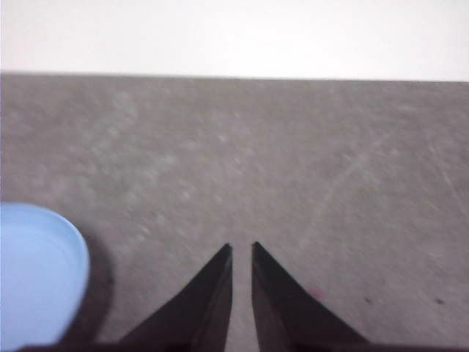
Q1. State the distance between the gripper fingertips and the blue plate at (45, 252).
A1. about 9.1 inches

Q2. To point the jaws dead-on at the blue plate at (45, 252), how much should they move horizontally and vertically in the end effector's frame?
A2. 6.5 inches to the left, 3.5 inches down

